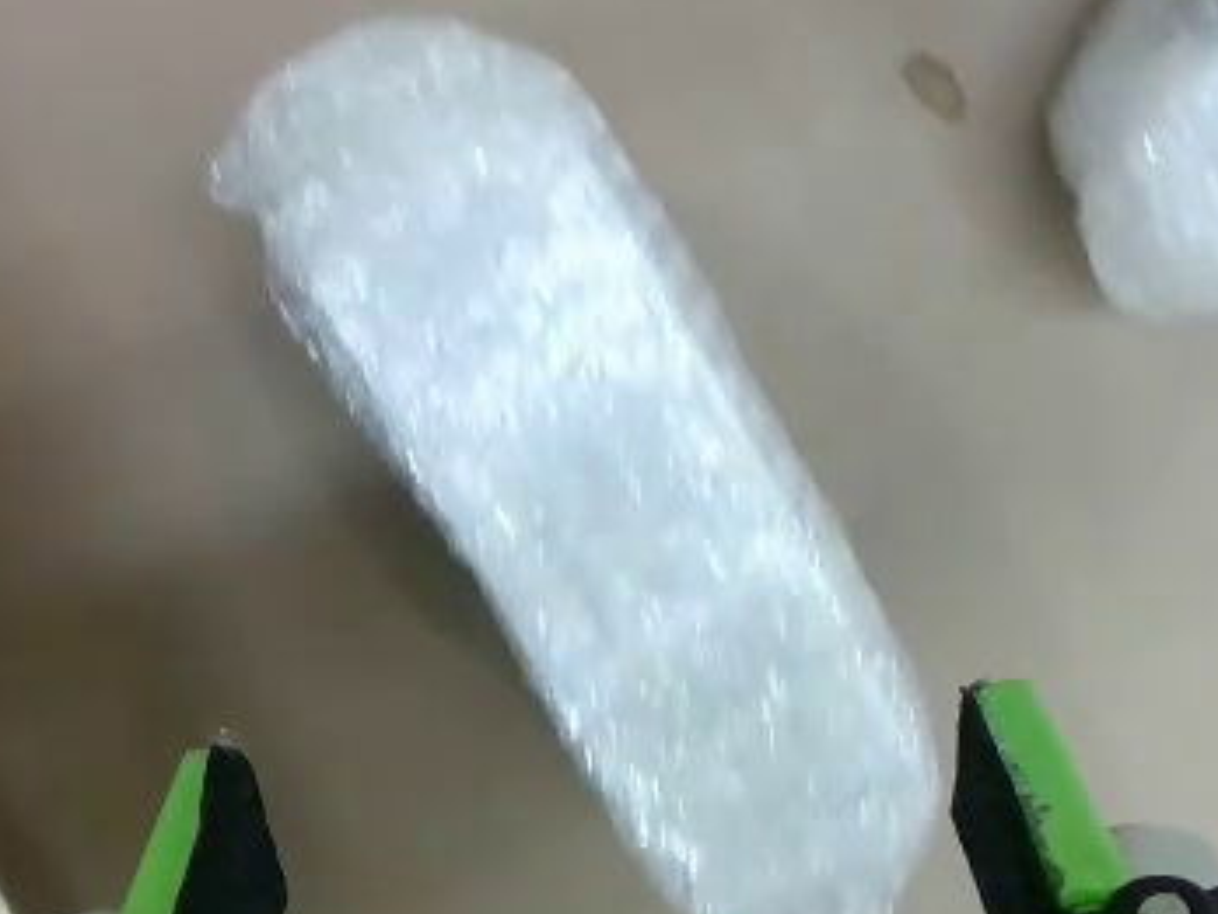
Input: Could you estimate how far the bubble-wrapped clock at pixel (582,478) is from the camera? Give it in cm. Answer in JSON.
Output: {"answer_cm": 19.4}
Input: Does the width of the bubble-wrapped clock at pixel (582,478) exceed 4.1cm? Answer in JSON.
Output: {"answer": true}
